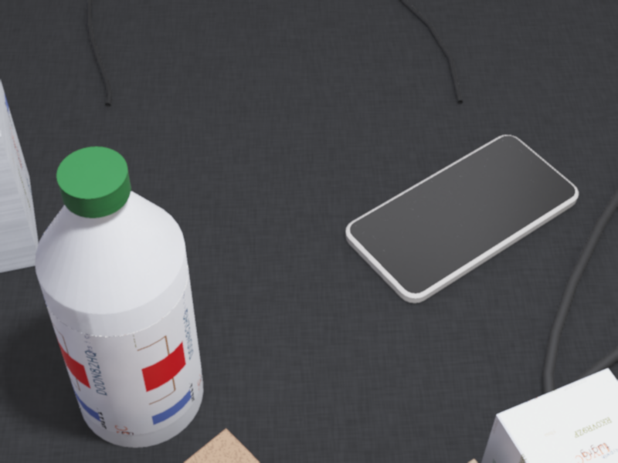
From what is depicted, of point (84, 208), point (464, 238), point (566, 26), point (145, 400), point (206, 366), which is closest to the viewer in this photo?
point (84, 208)

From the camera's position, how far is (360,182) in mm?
689

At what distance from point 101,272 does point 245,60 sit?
342 millimetres

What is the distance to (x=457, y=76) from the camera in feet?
2.480

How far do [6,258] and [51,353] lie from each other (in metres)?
0.070

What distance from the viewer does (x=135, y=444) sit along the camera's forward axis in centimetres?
56.3

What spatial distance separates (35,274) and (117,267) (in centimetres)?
19.9

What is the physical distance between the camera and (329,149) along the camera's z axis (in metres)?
0.708

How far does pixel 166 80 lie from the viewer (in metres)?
0.749

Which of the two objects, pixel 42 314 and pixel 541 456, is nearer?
pixel 541 456

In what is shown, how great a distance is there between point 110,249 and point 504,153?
33.2 centimetres

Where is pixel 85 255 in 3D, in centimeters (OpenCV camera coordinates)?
(-9.9, 1.1, 45.5)

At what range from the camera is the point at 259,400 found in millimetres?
585

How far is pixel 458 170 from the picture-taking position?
2.250ft

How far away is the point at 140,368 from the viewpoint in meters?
0.504

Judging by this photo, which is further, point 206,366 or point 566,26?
point 566,26

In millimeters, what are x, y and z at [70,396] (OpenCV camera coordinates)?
(-135, 93, 585)
